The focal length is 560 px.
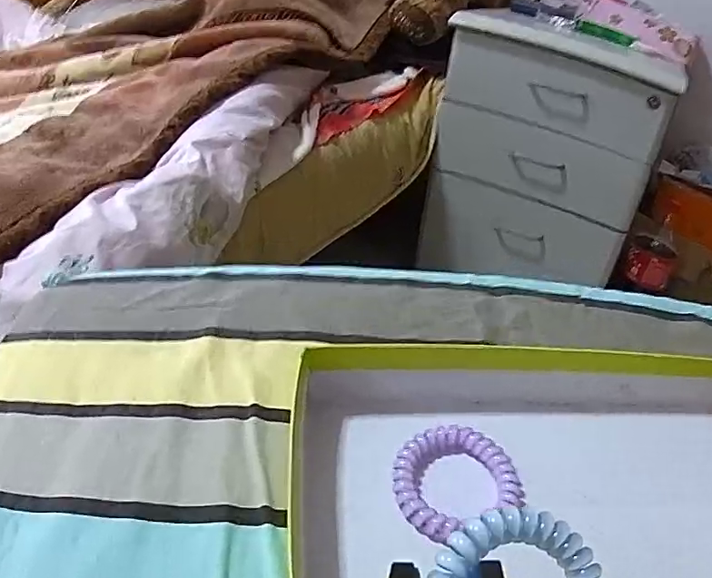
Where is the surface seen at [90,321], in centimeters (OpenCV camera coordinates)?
(-14.8, 1.0, 28.7)

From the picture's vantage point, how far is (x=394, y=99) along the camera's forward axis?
0.955 m

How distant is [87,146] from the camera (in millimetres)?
652

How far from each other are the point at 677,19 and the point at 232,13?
3.095ft

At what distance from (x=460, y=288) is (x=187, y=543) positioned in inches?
8.14

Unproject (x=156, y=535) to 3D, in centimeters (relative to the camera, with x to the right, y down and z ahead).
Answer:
(-7.8, 8.7, 18.6)

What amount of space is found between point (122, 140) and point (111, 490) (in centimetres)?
57.0

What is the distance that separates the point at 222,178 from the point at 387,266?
659 millimetres

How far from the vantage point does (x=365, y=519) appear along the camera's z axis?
0.641ft

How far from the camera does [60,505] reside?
0.193m

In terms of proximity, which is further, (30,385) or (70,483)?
(30,385)

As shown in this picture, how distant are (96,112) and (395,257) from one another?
0.692 meters

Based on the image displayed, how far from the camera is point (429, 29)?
3.098ft

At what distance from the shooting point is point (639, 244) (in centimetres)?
101.1

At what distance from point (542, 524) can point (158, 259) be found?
451 mm

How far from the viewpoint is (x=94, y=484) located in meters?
0.204

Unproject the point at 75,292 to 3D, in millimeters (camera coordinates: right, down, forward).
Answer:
(-169, -7, 309)

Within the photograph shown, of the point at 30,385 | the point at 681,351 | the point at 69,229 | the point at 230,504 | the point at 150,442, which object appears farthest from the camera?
the point at 69,229

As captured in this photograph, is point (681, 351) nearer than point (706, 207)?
Yes

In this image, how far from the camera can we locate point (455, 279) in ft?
1.085

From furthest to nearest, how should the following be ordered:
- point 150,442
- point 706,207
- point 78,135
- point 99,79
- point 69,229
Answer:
point 706,207, point 99,79, point 78,135, point 69,229, point 150,442

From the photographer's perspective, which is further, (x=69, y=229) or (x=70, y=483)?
(x=69, y=229)

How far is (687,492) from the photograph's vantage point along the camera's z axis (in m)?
0.210
